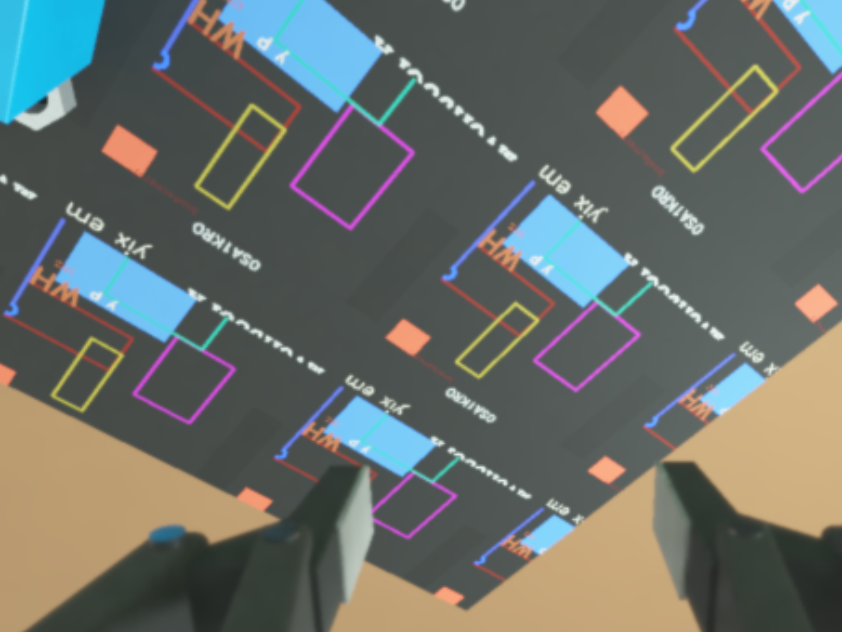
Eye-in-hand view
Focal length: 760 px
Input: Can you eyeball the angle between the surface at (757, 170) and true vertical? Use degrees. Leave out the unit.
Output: 90
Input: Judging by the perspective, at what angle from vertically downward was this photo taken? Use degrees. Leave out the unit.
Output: 31
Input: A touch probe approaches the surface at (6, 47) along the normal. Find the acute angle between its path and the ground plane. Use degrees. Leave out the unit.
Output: 89
